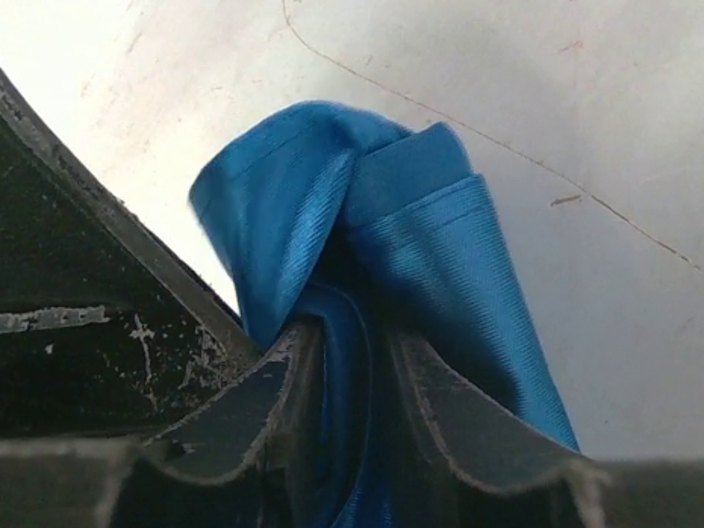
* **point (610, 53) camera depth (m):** 0.146
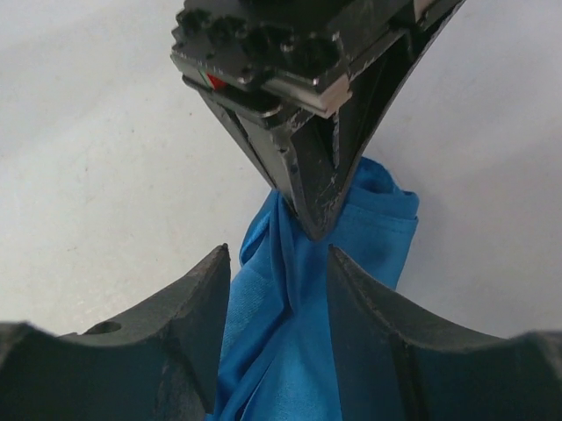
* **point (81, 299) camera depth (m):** 0.214
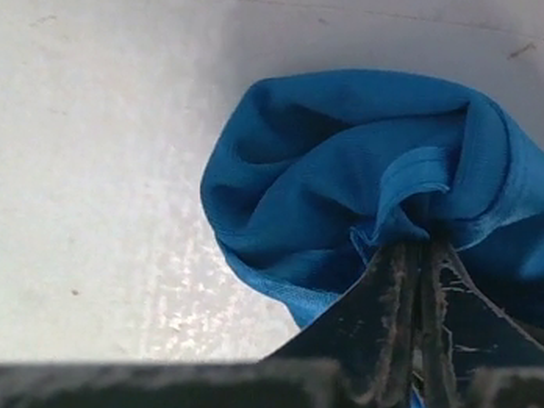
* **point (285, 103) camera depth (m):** 0.142
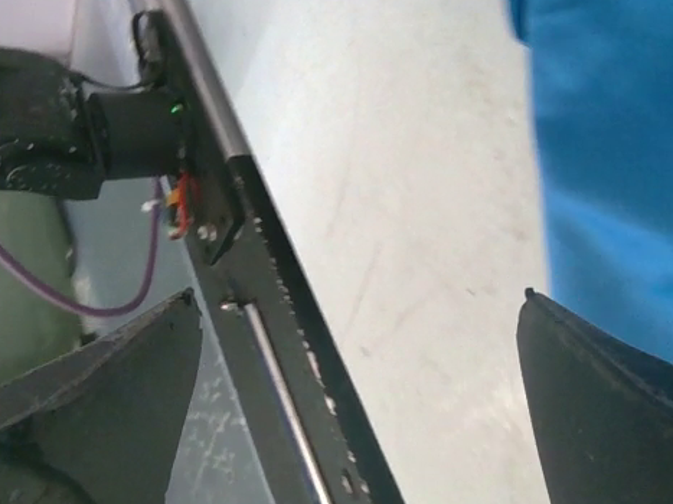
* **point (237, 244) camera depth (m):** 0.435
